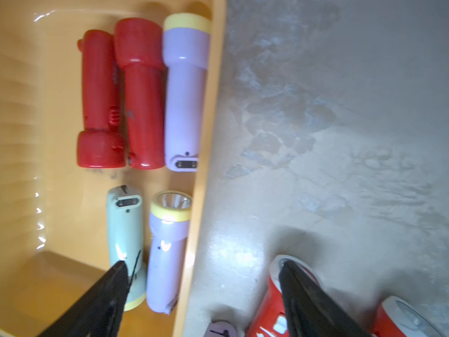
In the pointing direction, the distance still to close between the jaws and the red flashlight near (x=138, y=34) is 12.6 cm.
The TCP, moving up or down in the tool frame to center on the red flashlight near (x=138, y=34), needs to go 11.0 cm up.
Aligning the TCP with the red flashlight near (x=138, y=34) requires a shift to the left.
